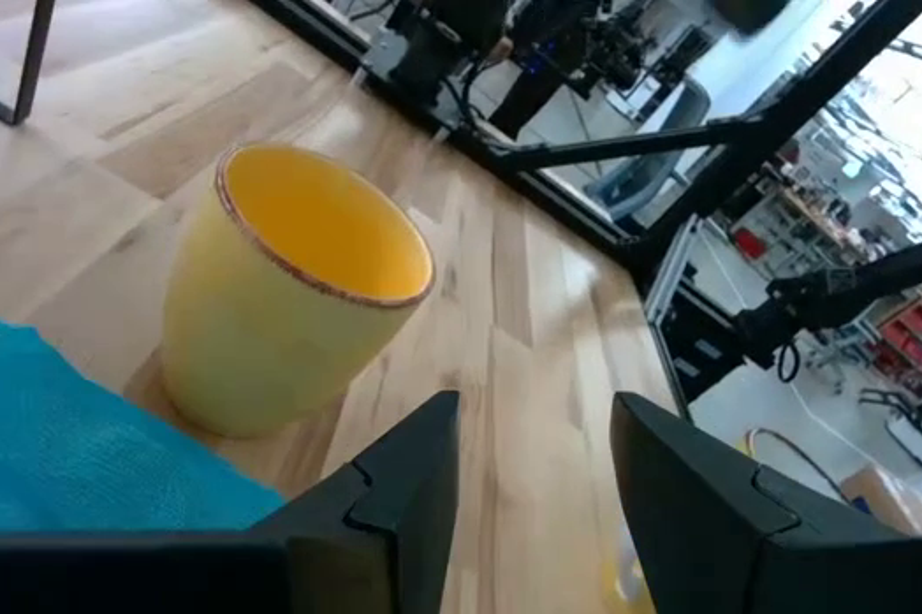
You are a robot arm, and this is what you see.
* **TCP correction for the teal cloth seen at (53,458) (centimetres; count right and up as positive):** (-15.6, -5.1)
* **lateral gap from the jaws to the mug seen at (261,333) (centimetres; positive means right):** -9.0
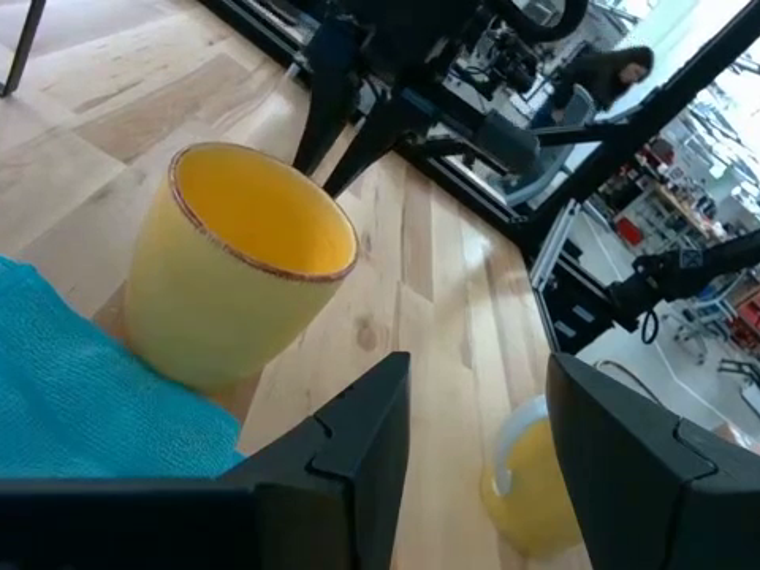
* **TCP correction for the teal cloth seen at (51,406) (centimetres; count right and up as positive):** (-16.8, -5.9)
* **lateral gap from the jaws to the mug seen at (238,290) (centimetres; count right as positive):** -9.8
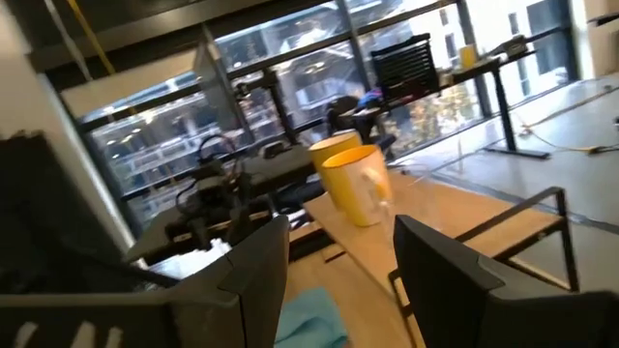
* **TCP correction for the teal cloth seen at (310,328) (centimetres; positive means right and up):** (-1.9, -34.1)
